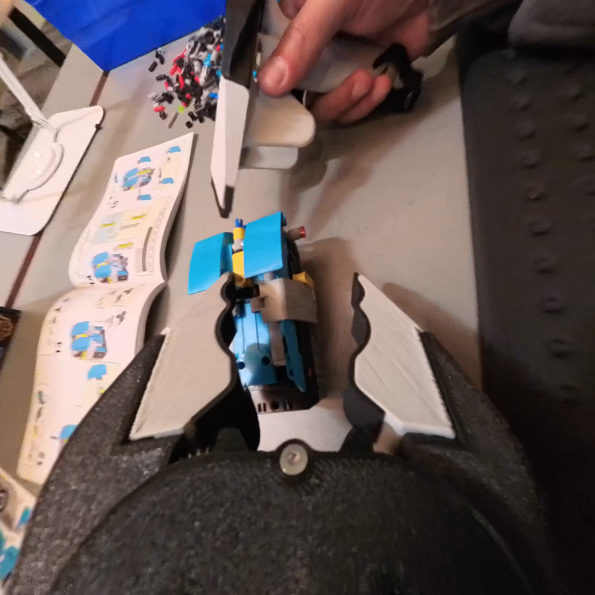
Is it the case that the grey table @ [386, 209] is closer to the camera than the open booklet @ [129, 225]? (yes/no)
yes
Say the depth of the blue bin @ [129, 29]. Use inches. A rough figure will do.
14 in, roughly.
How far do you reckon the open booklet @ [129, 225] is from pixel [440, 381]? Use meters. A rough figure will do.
0.31 m or so.
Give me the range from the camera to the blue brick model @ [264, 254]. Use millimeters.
That's 144 mm.
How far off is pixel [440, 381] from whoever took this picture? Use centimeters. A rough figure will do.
Its depth is about 7 cm.
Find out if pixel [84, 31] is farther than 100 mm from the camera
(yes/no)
yes
